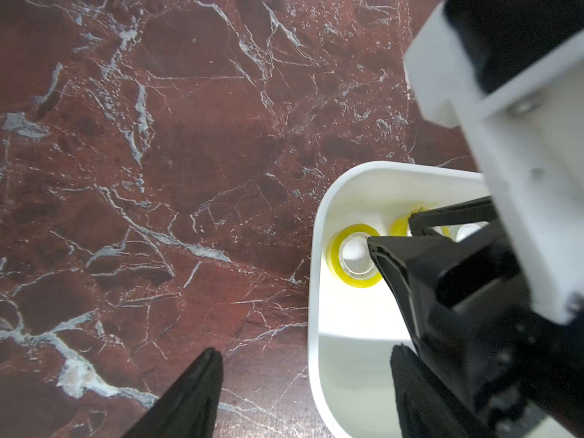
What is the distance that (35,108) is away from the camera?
0.206 m

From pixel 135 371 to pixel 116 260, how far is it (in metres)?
0.076

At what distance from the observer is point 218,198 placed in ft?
0.693

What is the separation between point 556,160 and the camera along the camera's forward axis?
0.210ft

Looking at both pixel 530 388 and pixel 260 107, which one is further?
pixel 260 107

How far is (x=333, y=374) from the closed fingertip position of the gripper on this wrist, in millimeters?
121

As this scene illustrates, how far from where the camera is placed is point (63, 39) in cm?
21.8

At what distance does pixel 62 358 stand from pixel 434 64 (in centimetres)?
26.6

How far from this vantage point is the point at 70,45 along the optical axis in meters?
0.218

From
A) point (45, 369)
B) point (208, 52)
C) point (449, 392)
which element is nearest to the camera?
point (449, 392)

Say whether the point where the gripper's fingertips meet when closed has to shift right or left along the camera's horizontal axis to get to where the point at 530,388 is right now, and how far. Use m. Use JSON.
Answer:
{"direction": "right", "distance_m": 0.072}

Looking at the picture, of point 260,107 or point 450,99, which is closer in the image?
point 450,99

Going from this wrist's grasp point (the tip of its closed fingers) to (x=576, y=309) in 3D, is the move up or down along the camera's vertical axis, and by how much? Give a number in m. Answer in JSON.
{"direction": "up", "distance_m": 0.027}

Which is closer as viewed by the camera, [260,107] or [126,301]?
[126,301]

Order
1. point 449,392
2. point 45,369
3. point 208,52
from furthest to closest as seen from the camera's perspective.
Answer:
point 208,52
point 45,369
point 449,392

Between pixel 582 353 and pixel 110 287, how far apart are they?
0.815ft

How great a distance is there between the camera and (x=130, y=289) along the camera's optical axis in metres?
0.192

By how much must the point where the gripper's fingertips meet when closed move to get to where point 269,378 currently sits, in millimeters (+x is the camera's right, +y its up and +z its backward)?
(-22, -66, -97)

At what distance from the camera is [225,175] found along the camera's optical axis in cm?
21.5

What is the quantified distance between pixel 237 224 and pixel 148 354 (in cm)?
10.9

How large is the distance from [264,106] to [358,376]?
0.233 m

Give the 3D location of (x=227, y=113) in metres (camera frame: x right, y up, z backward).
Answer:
(-0.057, 0.089, -0.225)

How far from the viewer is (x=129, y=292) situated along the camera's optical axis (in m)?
0.191

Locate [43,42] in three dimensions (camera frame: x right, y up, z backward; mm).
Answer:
(-206, 138, -216)

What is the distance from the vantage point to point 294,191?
0.721 feet

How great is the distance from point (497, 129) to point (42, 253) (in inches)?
10.72

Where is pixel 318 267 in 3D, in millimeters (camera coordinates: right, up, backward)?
(16, -27, -147)
